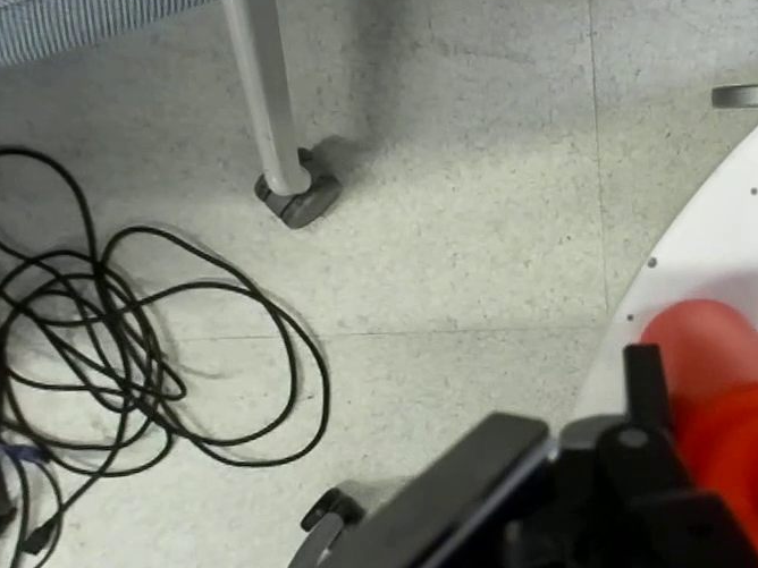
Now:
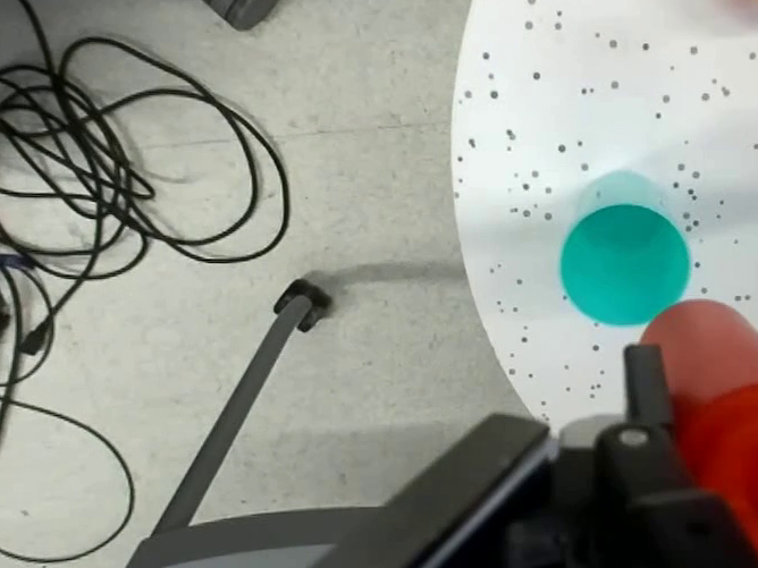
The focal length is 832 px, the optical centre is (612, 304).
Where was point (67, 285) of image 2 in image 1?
[81, 480]
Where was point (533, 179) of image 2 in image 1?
out of view
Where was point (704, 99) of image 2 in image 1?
out of view
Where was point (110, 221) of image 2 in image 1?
[136, 416]
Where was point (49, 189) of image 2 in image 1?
[75, 380]
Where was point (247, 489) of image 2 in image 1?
out of view
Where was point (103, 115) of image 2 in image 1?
[142, 305]
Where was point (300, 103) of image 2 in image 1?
[350, 302]
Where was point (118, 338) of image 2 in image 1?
[129, 541]
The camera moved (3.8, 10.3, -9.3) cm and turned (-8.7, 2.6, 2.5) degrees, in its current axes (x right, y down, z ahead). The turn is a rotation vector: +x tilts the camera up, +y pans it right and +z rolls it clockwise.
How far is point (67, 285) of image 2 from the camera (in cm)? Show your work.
Same point in image 1: (81, 480)
Lens distortion: small
Without the rotation = (81, 480) rotated by (8.7, -2.6, -2.5) degrees = (45, 378)
Disparity in y = 378 - 285 = 93 px
Pixels from centre = 378 - 304 = 74 px
Depth = (focal length · move down - pixels from centre · move ahead) / disparity = (832 · 10.3 - 74 · (-9.3)) / 93 = (8569.6 - (-688.2)) / 93 = 9257.8 / 93 = 99.5 cm
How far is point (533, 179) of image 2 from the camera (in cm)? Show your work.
Same point in image 1: out of view, so can't triangulate
Depth ≈ 35.2 cm
